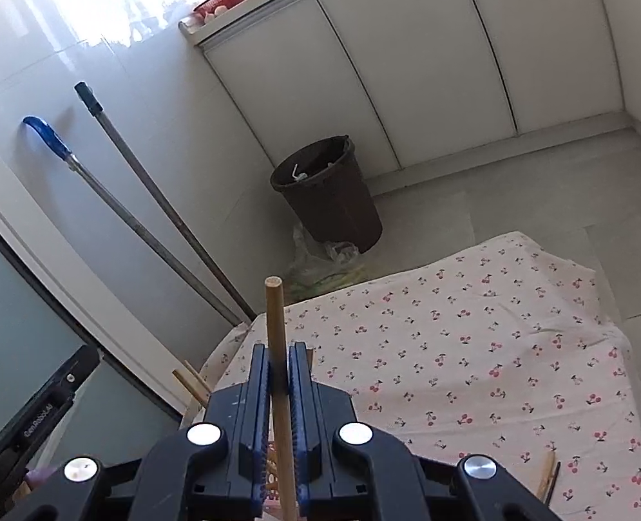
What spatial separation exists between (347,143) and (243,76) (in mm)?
396

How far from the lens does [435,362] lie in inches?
18.38

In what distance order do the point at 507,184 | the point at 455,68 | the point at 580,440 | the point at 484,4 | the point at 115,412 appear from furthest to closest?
the point at 507,184 → the point at 455,68 → the point at 484,4 → the point at 115,412 → the point at 580,440

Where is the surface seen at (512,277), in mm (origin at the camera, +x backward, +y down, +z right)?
(-503, 24, 266)

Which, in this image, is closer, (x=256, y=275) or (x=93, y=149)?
(x=93, y=149)

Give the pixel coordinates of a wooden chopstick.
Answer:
[277, 382]

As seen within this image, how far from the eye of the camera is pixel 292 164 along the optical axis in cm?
116.8

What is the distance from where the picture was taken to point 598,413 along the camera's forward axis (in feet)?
1.040

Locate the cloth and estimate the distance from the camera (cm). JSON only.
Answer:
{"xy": [480, 350], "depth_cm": 44.8}

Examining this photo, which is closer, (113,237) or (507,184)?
(113,237)

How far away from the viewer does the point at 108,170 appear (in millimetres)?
700

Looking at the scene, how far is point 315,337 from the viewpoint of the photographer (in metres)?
0.600

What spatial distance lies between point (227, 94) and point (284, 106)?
18.9 cm

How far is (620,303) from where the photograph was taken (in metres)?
0.636

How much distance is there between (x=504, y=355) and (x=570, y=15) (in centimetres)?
98.9

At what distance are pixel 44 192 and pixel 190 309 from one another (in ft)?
1.322

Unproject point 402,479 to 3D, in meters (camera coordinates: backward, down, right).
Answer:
(-0.068, 0.043, 0.017)

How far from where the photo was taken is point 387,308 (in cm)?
57.6

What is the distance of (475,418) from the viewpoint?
391 mm
